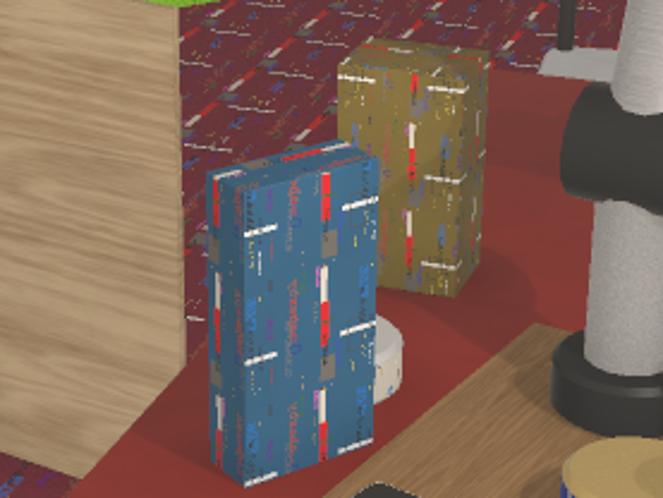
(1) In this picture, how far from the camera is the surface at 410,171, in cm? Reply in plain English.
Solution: It's about 130.1 cm away.
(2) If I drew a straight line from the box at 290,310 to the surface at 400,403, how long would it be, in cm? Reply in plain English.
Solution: About 15.4 cm apart.
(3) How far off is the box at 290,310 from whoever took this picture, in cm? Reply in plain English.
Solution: Looks like 106.2 cm.
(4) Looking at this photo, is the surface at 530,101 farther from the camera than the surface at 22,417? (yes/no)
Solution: no
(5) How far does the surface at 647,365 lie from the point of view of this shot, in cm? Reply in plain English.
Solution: 114.2 cm from the camera.
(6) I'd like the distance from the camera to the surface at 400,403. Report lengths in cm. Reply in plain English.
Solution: I'd estimate 118.6 cm.
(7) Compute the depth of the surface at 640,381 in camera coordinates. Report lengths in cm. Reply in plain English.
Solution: 113.7 cm from the camera.
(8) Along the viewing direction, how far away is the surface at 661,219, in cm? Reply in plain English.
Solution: Roughly 110.3 cm.
